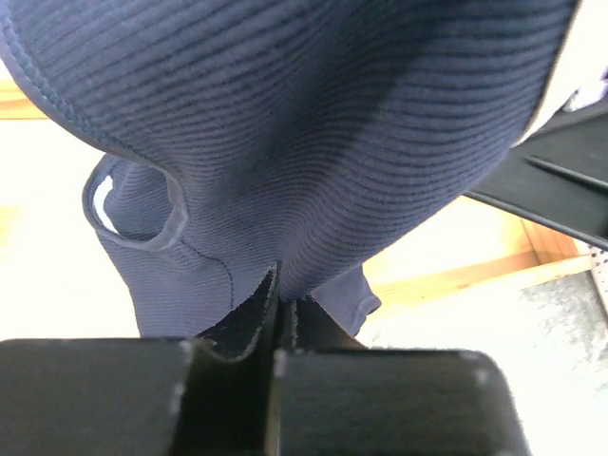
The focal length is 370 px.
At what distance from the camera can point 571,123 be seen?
5.79 inches

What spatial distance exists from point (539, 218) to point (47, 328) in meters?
0.299

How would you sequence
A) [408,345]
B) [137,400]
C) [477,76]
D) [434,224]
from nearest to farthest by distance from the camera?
[137,400]
[477,76]
[408,345]
[434,224]

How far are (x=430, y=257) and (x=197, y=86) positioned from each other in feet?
1.119

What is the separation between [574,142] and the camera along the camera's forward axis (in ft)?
0.487

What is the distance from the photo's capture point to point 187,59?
2.90 inches

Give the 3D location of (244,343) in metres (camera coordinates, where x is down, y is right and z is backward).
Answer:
(0.023, -0.012, -0.075)

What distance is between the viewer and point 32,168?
0.925 feet

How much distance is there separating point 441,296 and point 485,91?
27.0cm

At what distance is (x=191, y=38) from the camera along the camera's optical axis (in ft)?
0.232

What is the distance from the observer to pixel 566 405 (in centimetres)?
37.7

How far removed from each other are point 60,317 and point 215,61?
0.254 metres

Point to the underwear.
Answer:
(313, 142)

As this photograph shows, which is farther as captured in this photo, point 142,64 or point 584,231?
point 584,231

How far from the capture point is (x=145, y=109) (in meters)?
0.084

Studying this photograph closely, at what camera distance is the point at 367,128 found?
0.081m

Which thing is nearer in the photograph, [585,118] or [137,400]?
[137,400]

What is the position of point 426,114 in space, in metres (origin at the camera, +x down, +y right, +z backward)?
(-0.022, 0.024, -0.071)
